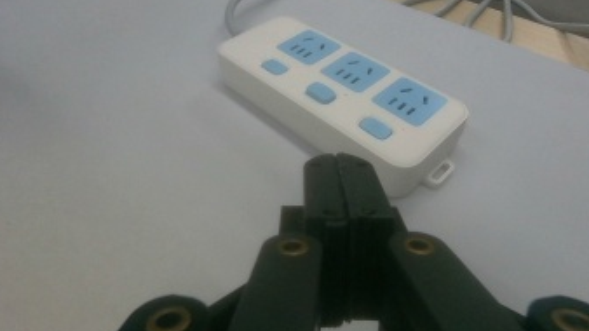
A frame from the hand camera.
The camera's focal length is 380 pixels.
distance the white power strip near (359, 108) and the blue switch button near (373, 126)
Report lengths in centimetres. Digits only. 1.6
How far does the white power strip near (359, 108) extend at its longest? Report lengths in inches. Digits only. 6.8
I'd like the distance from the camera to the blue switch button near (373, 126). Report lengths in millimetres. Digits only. 213
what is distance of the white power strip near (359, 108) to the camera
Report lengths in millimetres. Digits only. 223
